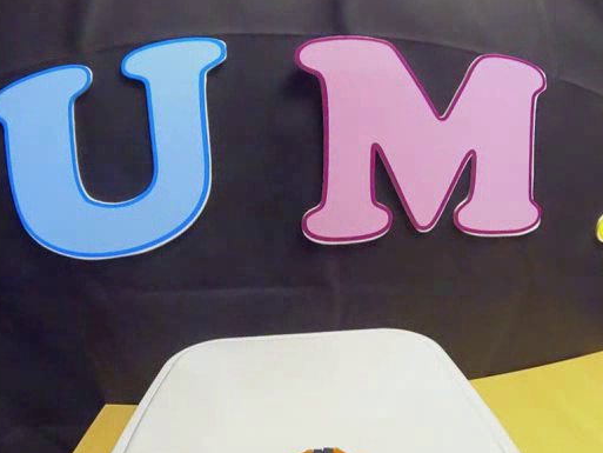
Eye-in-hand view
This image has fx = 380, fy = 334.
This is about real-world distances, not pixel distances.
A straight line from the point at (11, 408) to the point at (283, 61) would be 84.7 centimeters long.
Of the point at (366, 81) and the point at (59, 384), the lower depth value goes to the point at (366, 81).
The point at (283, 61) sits 43.7 centimeters from the camera.
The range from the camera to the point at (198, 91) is 43.2 centimeters.
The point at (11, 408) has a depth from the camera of 50.7 centimeters.
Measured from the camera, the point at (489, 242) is 50.3 centimeters away.
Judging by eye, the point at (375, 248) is 49.6 centimeters from the camera.
